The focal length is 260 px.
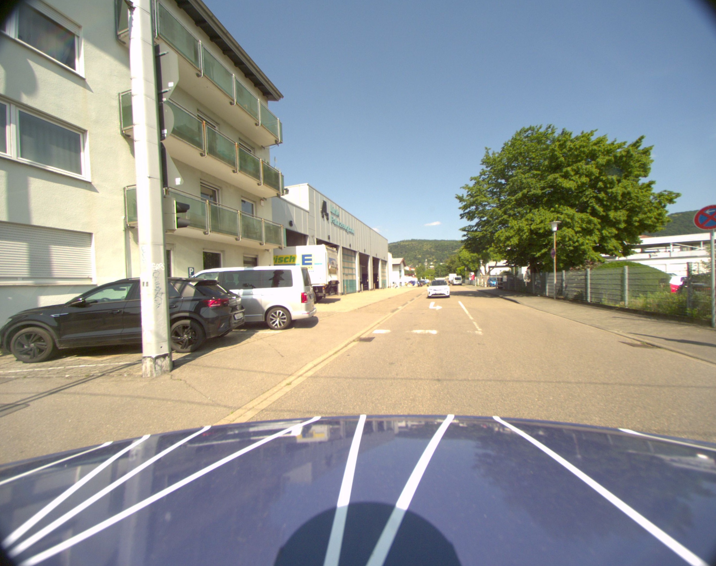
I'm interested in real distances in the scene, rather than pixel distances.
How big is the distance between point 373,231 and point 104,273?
3153 centimetres

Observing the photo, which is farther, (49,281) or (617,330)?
(617,330)

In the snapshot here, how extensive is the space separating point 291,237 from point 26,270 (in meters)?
14.1

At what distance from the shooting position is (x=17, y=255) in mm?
6019

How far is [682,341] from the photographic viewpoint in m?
5.87

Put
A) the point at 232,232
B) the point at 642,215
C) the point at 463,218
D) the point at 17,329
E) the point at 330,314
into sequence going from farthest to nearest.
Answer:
the point at 463,218
the point at 642,215
the point at 330,314
the point at 232,232
the point at 17,329

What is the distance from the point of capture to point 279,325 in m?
7.64

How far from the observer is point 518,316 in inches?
431

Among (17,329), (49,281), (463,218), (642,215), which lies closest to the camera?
(17,329)

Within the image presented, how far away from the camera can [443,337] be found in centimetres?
742

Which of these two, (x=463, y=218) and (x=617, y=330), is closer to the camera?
(x=617, y=330)

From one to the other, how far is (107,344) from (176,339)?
114cm

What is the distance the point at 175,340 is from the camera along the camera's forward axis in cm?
509

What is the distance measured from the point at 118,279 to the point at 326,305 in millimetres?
10137

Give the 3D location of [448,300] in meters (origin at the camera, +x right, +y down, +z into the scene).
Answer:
(6.92, 1.35, 19.55)

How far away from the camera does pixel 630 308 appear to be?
907 centimetres

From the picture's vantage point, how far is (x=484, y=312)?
40.0ft

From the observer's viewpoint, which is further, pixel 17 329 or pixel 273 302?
pixel 273 302

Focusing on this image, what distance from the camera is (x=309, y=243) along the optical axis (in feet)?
62.6

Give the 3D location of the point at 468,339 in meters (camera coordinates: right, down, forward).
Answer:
(3.05, 1.57, 7.03)

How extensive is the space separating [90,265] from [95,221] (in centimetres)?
120

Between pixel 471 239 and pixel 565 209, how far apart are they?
6.70 metres

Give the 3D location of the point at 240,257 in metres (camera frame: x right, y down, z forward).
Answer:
(-5.46, -1.16, 12.25)
